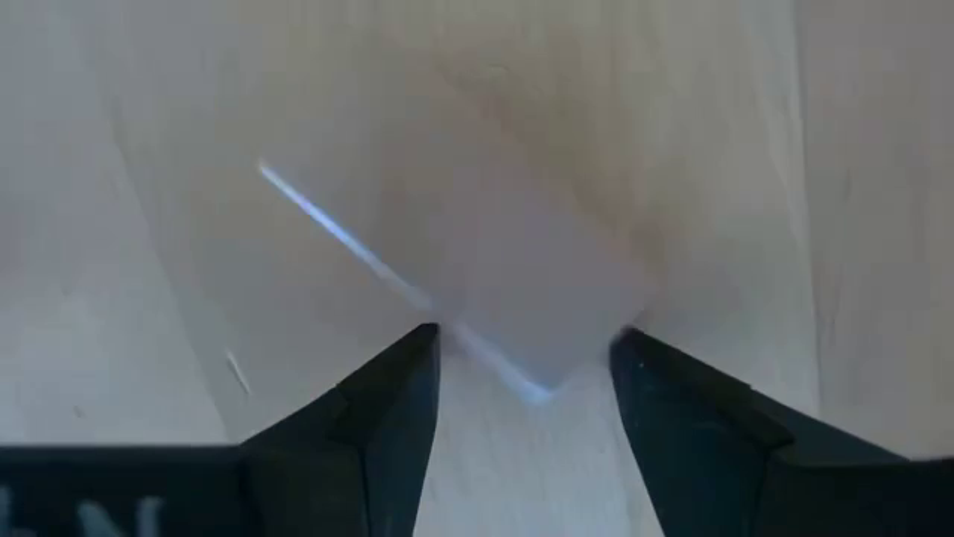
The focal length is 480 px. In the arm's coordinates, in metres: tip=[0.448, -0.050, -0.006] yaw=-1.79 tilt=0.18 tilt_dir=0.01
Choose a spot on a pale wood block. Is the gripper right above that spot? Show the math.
Pale wood block: pixel (537, 291)
Where the gripper would land: (521, 347)
Offset right in the image: about 0.003 m
Offset up in the image: about 0.013 m
Image right, in the arm's axes = (cos(yaw), sin(yaw)) = (cos(-1.79), sin(-1.79)) = (-0.217, -0.976)
Image up, in the arm's axes = (-sin(yaw), cos(yaw)) = (0.976, -0.217)
Move = offset right * image right + offset up * image up = 0.003 * (-0.217, -0.976) + 0.013 * (0.976, -0.217) = (0.012, -0.006) m
Target = tip + move = (0.448, -0.050) + (0.012, -0.006) = (0.460, -0.056) m
Distance to move = sqrt(0.012^2 + (-0.006)^2) = 0.013 m
Lined up (within 0.02 m)? 0.013 < 0.02, so yes
